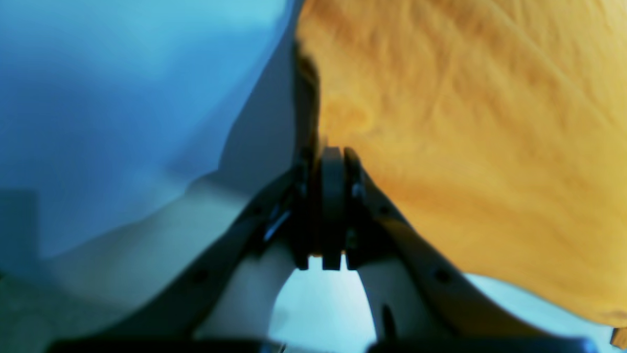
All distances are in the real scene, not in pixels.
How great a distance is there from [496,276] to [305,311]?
129 mm

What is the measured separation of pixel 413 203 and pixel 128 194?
13.7cm

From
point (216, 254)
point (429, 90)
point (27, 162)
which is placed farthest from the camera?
point (429, 90)

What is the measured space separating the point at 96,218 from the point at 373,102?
0.441ft

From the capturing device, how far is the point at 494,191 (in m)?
0.173

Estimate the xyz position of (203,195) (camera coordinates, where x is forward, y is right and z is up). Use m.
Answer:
(0.129, -0.049, -0.008)

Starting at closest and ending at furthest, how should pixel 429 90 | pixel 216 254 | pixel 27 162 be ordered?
pixel 216 254 → pixel 27 162 → pixel 429 90

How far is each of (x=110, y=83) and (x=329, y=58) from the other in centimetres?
9.5

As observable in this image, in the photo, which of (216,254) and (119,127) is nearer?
(216,254)

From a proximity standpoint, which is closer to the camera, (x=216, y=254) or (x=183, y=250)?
(x=216, y=254)

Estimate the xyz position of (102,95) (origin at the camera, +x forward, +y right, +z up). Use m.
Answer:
(0.118, -0.085, 0.033)

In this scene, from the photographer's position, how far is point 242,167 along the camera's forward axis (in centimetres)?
13.4

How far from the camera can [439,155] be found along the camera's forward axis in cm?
16.1

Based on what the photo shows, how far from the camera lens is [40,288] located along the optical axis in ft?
0.371

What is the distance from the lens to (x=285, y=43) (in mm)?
138

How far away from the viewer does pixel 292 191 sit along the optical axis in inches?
3.69

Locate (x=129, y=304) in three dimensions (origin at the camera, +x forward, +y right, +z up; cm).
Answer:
(12.1, -7.8, -5.4)

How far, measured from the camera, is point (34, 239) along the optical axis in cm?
11.2

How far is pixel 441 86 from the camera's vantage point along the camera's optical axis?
0.162 m

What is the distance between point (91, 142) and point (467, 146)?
18.9cm

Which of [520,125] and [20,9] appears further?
[520,125]

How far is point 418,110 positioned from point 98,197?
0.515 ft

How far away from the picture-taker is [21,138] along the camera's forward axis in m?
0.109
